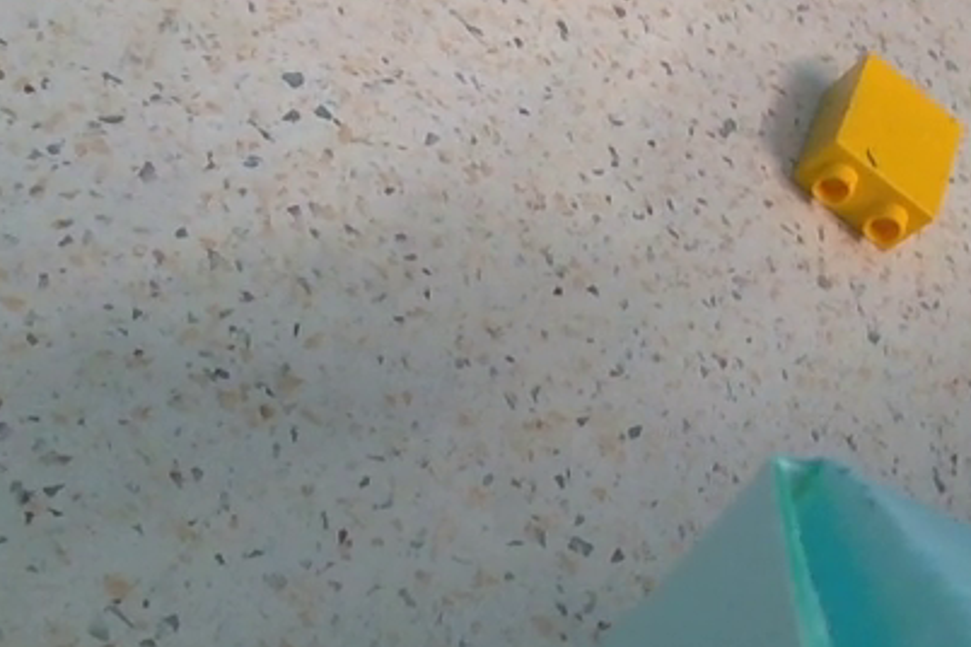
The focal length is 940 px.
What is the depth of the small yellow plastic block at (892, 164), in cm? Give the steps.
True size ≈ 3.9 cm
Edges: (819, 105), (941, 203)
Size in pixels = √((941 - 819)² + (203 - 105)²) = 156 px
Distance from the camera = focal length × true size / size in pixels = 940 × 3.9 / 156 = 23.5 cm
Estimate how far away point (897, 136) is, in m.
0.225
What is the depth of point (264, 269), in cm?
16.7
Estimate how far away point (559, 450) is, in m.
0.177
